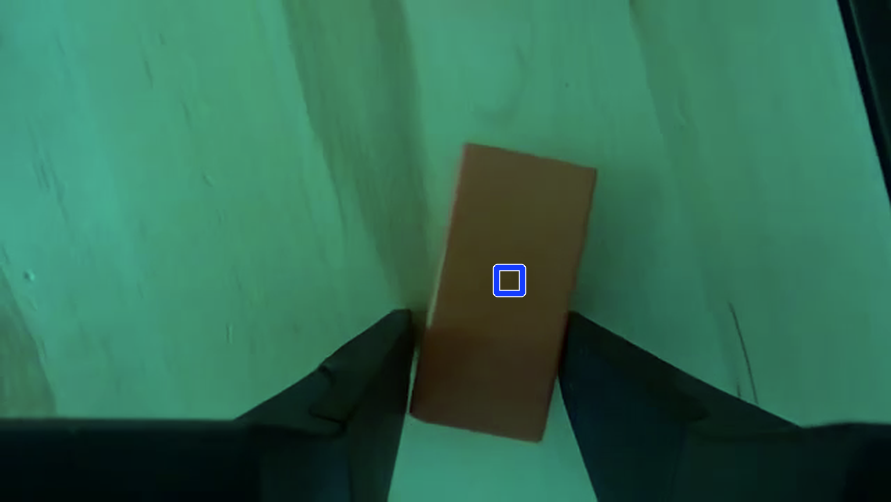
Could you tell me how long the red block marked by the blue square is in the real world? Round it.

About 2 in

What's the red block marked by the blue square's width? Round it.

About 1 in

